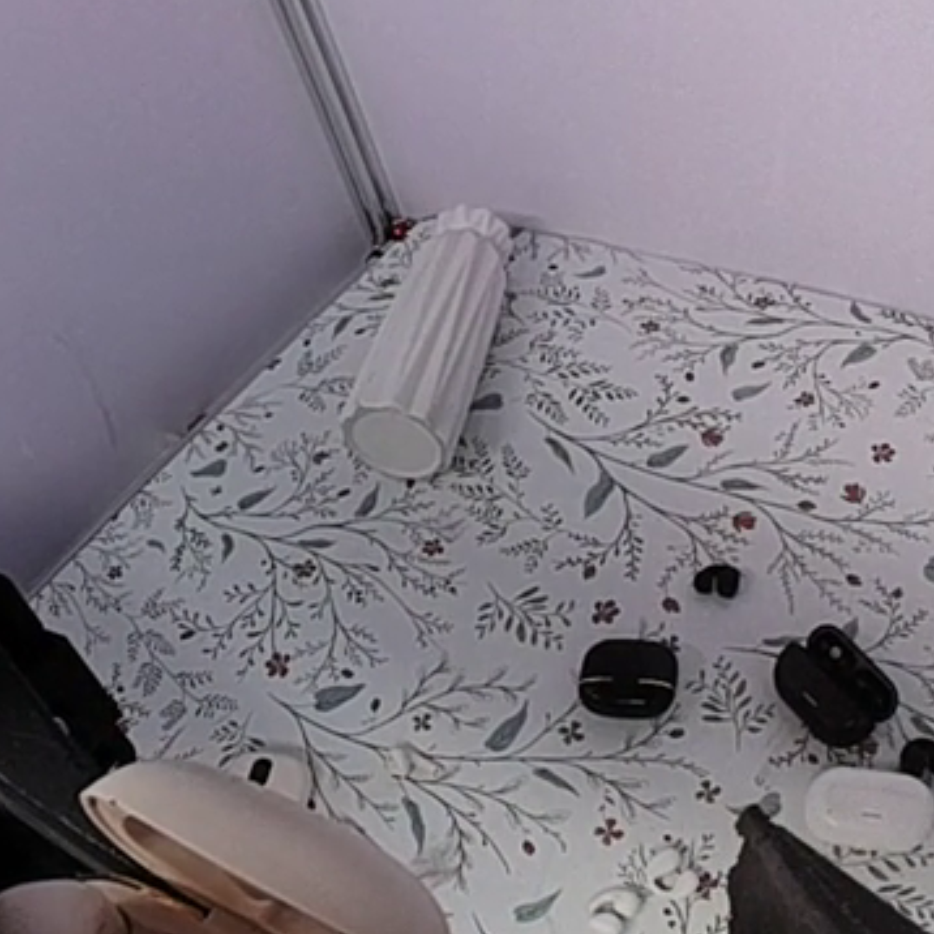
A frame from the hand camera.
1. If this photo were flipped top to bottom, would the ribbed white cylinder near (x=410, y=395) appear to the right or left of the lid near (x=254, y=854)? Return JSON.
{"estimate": "right"}
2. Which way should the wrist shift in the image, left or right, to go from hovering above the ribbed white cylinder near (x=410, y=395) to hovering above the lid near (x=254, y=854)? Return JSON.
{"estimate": "left"}
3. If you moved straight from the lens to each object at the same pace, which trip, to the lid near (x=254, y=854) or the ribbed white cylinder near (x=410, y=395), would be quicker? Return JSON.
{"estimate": "the lid"}
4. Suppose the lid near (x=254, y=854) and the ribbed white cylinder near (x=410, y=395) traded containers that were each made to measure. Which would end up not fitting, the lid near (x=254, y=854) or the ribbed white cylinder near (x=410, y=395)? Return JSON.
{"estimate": "the ribbed white cylinder"}
